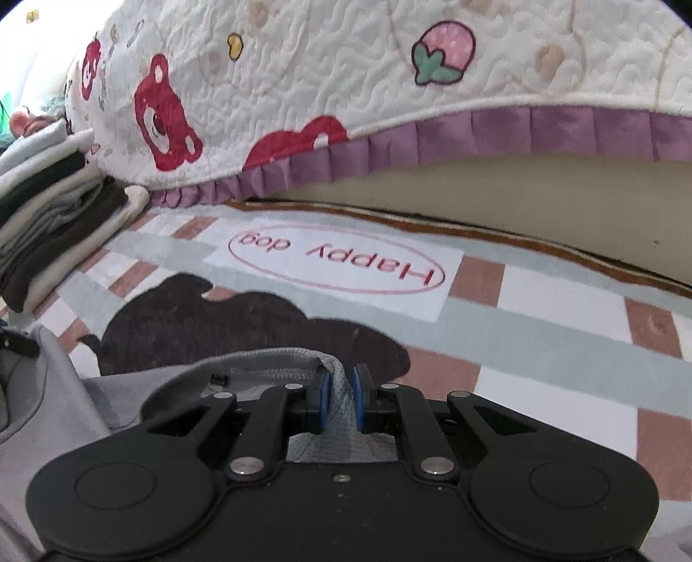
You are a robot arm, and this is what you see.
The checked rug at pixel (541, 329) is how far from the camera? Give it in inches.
8.8 in
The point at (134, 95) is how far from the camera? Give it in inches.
18.6 in
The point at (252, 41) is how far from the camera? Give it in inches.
12.1 in
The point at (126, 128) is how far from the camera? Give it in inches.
21.9 in
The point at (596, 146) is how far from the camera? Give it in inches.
7.5 in
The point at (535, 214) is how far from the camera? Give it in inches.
11.3 in
